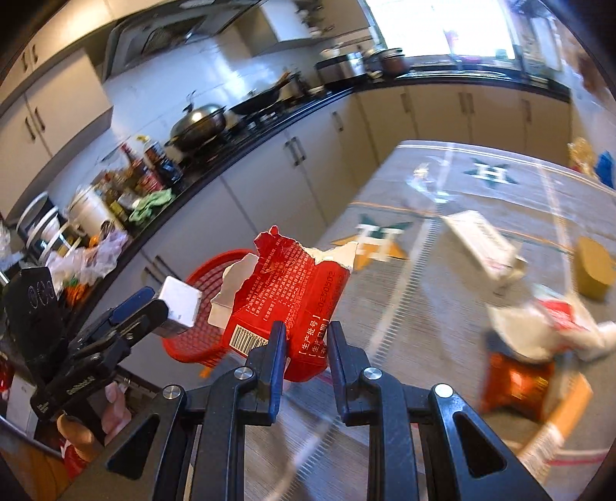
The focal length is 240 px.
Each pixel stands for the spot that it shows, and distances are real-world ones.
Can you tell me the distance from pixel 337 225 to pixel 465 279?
7.67 inches

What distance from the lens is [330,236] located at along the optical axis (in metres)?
0.329

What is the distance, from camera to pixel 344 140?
1.271 m

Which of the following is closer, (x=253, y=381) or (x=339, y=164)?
(x=253, y=381)

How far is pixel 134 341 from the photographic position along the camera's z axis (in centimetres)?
13.3

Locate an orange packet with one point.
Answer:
[520, 382]

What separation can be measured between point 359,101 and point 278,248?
1.627 metres

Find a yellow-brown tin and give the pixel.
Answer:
(595, 266)

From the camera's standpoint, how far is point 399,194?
0.340 metres

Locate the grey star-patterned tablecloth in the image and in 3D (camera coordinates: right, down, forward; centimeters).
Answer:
(481, 200), at (26.2, -9.6, 26.5)

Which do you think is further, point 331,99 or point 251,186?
point 331,99

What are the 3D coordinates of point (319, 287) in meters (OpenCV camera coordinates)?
(0.008, 0.011, 0.120)

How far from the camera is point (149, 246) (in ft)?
2.157

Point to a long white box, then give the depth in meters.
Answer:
[481, 243], 0.208 meters

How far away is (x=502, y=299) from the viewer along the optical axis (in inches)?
6.77

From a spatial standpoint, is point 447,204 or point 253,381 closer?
point 253,381

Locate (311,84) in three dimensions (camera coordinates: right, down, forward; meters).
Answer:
(0.068, -1.567, 1.592)

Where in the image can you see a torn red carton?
[297,293]

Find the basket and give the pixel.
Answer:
[200,339]

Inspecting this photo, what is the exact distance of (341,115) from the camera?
1.197m

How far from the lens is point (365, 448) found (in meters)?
0.142

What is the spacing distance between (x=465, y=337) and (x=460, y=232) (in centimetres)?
12.5

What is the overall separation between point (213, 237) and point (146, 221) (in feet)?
0.857
